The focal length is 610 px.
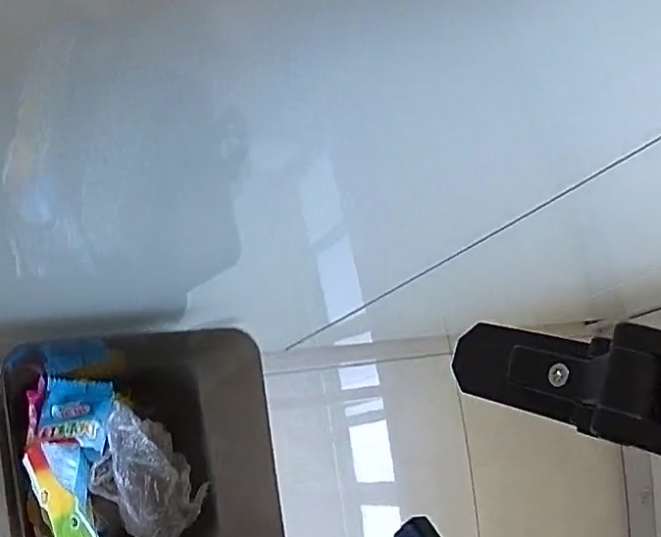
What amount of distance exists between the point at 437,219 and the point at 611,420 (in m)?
0.278

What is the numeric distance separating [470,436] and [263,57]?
2.915 ft

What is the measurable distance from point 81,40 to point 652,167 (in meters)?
0.334

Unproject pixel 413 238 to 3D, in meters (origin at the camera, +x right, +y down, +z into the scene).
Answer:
(0.057, -0.021, 0.414)

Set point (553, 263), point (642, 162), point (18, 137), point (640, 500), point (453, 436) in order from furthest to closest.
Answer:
point (640, 500)
point (453, 436)
point (553, 263)
point (642, 162)
point (18, 137)

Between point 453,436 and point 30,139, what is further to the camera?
point 453,436

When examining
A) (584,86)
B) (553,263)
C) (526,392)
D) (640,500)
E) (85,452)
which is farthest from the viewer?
(640,500)

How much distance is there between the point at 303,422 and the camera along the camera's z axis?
2.727 feet

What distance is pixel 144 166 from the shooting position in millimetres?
238

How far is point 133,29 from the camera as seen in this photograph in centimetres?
15.8

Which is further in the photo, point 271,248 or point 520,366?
point 271,248

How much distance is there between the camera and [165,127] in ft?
0.704

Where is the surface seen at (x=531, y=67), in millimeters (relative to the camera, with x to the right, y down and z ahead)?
(81, -80, 220)

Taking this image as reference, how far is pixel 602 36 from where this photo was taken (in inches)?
7.99

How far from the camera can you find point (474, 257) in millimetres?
489

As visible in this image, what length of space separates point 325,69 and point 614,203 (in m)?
0.296

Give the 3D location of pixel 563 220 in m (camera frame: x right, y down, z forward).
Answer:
(0.178, -0.040, 0.435)

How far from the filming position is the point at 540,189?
1.185 feet

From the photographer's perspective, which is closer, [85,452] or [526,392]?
[526,392]

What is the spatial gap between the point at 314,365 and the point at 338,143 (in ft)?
2.098

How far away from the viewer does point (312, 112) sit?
22.8 centimetres

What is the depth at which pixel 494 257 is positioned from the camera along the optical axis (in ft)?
1.633

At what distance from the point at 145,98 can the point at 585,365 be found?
157 millimetres
